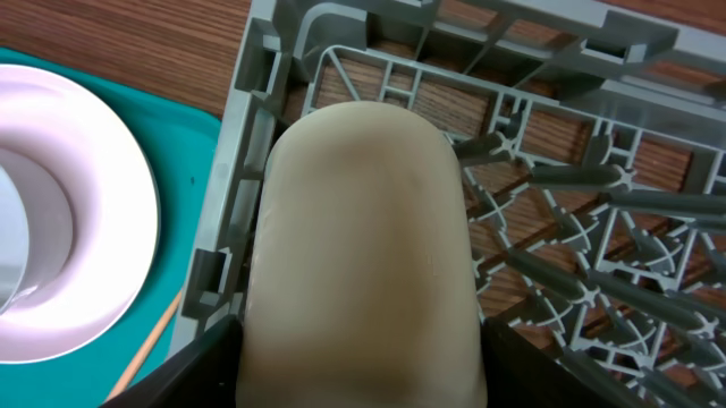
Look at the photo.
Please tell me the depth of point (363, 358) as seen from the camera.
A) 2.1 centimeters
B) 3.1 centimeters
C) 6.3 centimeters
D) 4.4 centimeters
C
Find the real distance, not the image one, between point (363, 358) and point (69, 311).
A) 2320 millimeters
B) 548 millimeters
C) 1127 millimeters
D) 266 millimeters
D
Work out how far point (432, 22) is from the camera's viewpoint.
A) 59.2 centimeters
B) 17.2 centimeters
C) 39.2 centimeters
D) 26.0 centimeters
B
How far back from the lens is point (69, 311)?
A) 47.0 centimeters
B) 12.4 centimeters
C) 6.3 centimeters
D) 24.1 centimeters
D
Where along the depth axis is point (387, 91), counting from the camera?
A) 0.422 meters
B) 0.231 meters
B
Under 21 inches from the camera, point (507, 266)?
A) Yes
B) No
A
